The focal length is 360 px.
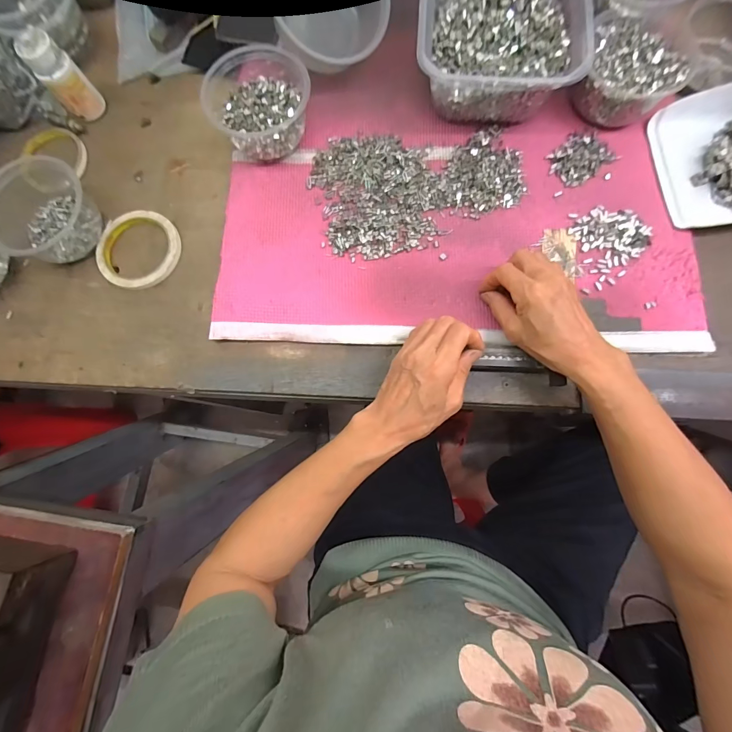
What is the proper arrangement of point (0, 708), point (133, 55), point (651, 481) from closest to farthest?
1. point (651, 481)
2. point (0, 708)
3. point (133, 55)

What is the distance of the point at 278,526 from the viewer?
329mm

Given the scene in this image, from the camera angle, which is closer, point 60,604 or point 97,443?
point 60,604

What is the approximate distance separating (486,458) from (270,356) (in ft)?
2.738

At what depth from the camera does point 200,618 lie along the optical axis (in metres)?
0.270

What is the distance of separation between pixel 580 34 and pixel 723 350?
356 millimetres

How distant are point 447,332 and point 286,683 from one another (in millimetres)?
274

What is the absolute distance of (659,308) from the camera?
38.3 centimetres

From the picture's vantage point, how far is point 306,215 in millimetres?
427

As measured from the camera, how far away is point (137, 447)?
86.6 centimetres

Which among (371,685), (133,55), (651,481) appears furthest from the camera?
(133,55)

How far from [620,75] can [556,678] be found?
0.553 metres

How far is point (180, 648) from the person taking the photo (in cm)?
24.6

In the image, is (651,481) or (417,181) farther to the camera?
(417,181)

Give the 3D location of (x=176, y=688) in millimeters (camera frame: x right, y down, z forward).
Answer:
(-112, 191, 216)

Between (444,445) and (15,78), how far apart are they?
968 mm

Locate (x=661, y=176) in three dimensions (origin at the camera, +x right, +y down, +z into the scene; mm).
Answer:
(333, -214, 410)

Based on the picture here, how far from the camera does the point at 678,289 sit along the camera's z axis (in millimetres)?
385

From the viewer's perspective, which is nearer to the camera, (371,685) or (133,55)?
(371,685)

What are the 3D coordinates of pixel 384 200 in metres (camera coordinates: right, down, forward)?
(0.022, -0.191, 0.420)

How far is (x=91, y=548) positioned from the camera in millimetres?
413

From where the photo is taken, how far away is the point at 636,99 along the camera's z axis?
375mm

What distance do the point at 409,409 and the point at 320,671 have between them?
0.627 feet
